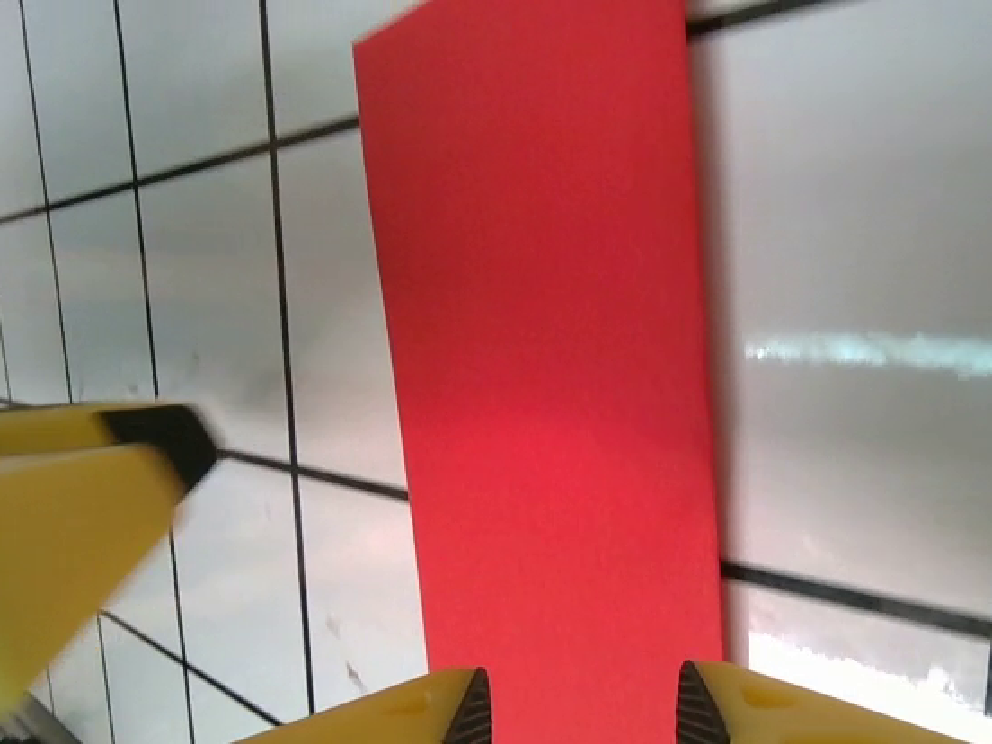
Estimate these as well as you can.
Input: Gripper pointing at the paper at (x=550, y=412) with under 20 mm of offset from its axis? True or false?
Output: true
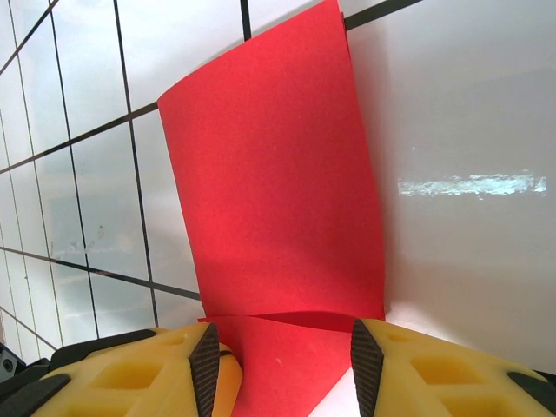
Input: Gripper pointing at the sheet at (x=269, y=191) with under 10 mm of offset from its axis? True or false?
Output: false
